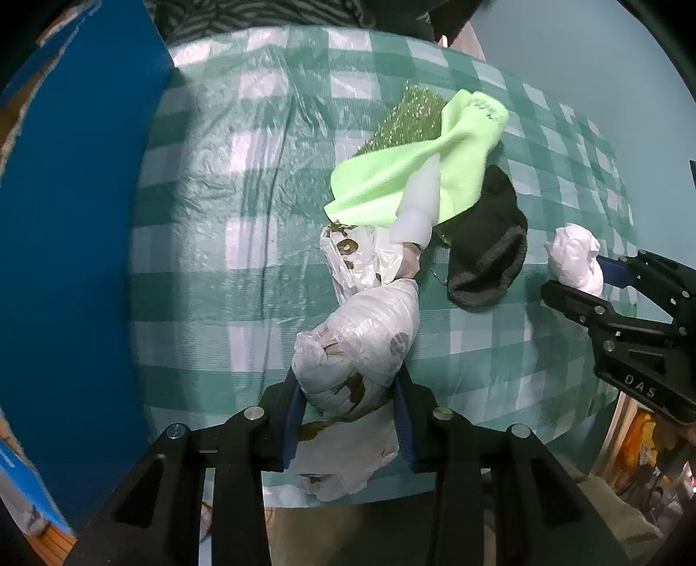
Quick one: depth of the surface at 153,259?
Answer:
5.2 in
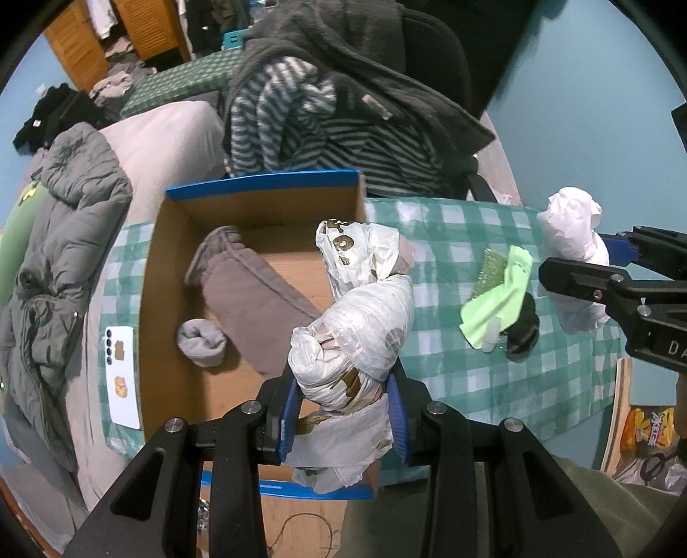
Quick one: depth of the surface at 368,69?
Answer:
12.7 in
